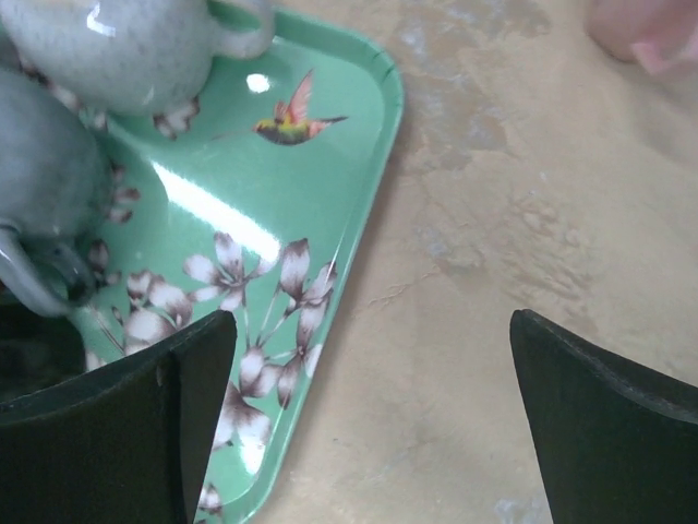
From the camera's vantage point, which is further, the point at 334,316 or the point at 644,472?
the point at 334,316

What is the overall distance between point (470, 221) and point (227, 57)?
0.185 m

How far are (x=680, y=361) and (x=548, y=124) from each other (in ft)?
0.553

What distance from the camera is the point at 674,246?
0.931 feet

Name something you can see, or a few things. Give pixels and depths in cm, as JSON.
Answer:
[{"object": "pink mug", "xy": [670, 27], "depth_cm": 23.3}, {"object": "bare counter", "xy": [561, 218], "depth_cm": 28.9}]

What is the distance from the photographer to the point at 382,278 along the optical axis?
0.290 metres

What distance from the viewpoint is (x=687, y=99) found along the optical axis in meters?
0.293

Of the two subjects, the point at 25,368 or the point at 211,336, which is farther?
the point at 25,368

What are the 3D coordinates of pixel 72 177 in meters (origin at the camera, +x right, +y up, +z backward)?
(-0.137, 0.042, -0.243)

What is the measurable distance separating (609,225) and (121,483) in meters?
0.294

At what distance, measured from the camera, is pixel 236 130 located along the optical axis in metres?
0.300

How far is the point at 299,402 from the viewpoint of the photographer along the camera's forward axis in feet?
0.871

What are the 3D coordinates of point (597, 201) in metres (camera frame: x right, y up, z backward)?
(0.157, 0.038, -0.289)

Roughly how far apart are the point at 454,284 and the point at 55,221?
21.8 centimetres

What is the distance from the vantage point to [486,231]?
290 millimetres

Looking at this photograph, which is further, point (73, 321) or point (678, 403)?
point (73, 321)

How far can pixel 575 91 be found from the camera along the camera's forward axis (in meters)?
0.297

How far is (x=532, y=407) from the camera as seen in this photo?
0.125 meters
